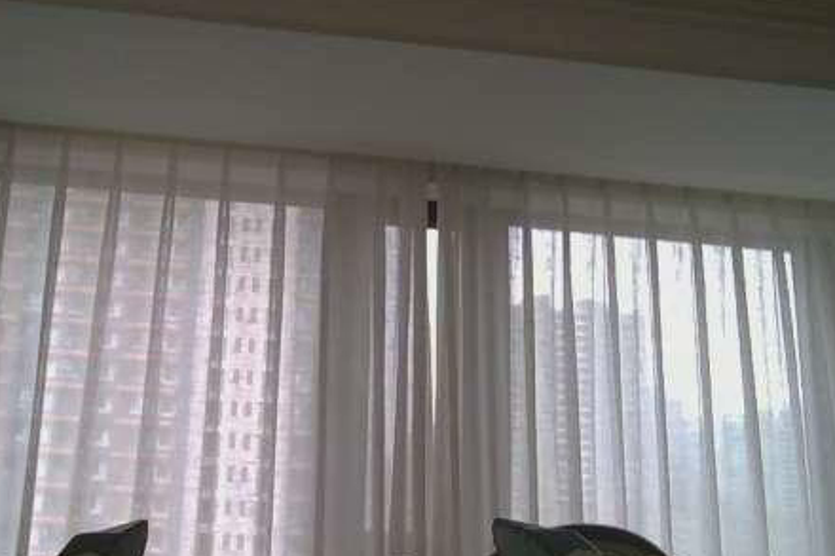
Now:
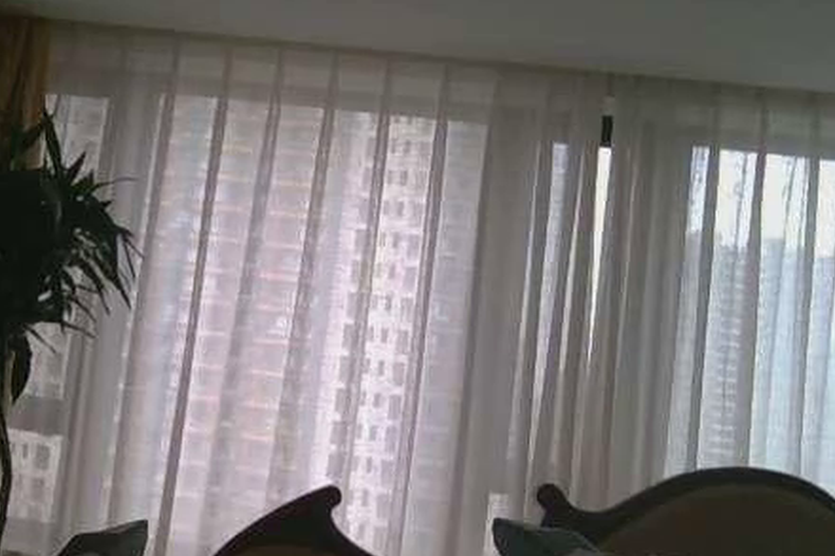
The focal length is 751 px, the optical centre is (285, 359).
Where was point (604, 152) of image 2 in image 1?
[431, 233]
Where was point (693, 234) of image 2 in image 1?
[516, 307]
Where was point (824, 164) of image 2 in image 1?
[617, 240]
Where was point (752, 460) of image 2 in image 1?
[586, 514]
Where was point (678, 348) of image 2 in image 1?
[512, 413]
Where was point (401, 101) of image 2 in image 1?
[240, 187]
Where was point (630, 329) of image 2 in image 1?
[469, 397]
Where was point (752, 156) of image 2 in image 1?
[558, 234]
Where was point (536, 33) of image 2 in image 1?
[360, 126]
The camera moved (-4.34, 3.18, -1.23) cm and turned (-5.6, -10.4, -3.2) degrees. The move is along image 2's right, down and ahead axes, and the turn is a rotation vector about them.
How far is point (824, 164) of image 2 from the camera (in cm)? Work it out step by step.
Match in image 1: (617, 240)
Lens distortion: small
With the camera's turn undone = (617, 240) rotated by (5.6, 10.4, 3.2) degrees = (815, 171)
Shift in x = 815 - 824 = -9 px, too small to triangulate
Estimated depth ≈ 244.1 cm
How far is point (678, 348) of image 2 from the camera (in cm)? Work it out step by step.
Match in image 1: (512, 413)
Lens distortion: small
With the camera's turn undone = (512, 413) rotated by (5.6, 10.4, 3.2) degrees = (669, 358)
Shift in y = 358 - 348 = 10 px
Pixels from centre = 358 - 359 = -1 px
Depth = (focal length * move down - pixels from centre * move ahead) / shift = (751 * 3.18 - (-1) * (-1.23)) / 10 = (2388.18 - 1.23) / 10 = 2386.95 / 10 = 238.7 cm
